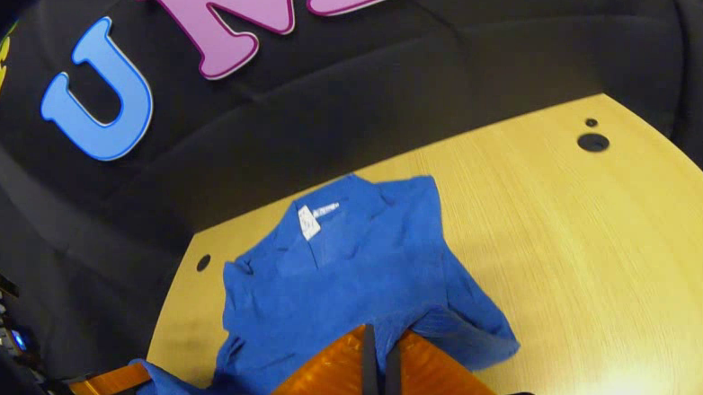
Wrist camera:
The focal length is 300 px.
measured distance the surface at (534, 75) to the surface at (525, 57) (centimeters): 4.6
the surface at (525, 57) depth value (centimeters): 36.0
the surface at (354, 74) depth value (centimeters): 40.3
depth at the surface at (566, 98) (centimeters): 41.0
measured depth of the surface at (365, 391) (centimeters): 7.7
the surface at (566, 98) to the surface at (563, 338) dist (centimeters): 49.0
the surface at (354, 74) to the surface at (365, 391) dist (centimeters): 43.6
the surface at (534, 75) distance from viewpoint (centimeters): 38.6
